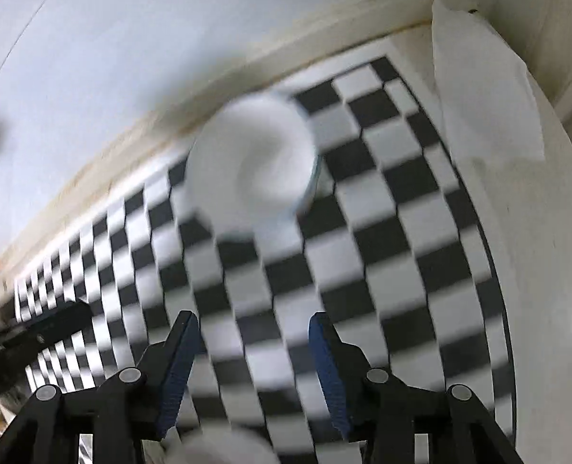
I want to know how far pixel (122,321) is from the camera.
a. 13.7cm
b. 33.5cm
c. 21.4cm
b. 33.5cm
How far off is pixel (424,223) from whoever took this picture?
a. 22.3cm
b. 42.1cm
a. 22.3cm
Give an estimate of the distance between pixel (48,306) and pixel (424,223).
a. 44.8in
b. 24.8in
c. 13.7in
b. 24.8in
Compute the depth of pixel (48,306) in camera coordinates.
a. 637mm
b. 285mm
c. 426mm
c. 426mm
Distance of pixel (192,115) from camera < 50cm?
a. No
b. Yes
b. Yes
